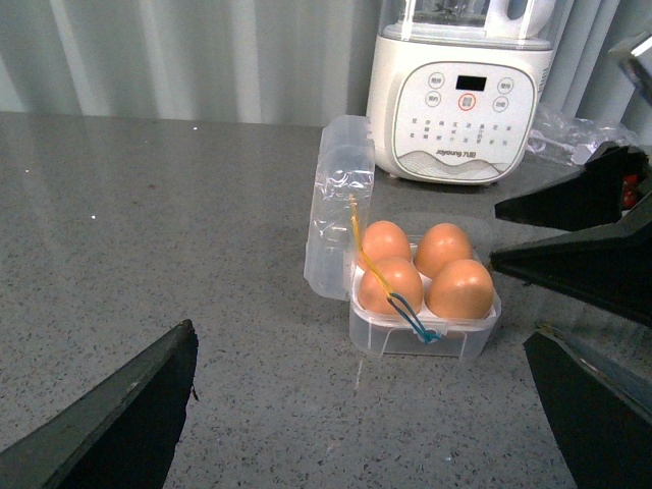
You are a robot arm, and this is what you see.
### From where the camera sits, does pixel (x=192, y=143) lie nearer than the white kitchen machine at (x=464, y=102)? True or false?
False.

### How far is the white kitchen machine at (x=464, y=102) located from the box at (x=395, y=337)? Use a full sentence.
The straight-line distance between the white kitchen machine at (x=464, y=102) and the box at (x=395, y=337) is 306 millimeters.

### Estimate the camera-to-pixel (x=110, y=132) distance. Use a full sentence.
The z-distance from the camera to pixel (x=110, y=132) is 679 millimeters.

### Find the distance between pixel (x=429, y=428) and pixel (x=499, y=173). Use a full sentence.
Measured in 3D, the distance from pixel (x=429, y=428) to pixel (x=499, y=173) is 357 millimeters.

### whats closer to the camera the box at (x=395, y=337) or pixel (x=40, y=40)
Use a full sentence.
Of the box at (x=395, y=337) and pixel (x=40, y=40), the lower depth value goes to the box at (x=395, y=337).

